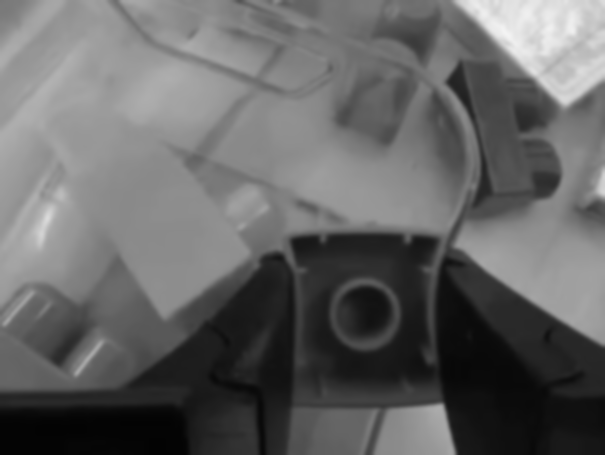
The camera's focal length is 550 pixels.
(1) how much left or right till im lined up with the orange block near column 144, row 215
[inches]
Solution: Left by 2.9 in
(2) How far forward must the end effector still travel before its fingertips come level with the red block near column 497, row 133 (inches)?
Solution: Around 4.7 in
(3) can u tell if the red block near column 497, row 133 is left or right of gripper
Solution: Right
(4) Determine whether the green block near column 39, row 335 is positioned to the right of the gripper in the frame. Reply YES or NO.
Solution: NO
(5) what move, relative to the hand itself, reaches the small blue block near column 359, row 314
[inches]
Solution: Left by 0.1 in, then down by 0.0 in, then back by 0.5 in
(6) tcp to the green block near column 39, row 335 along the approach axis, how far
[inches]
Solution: Around 2.6 in
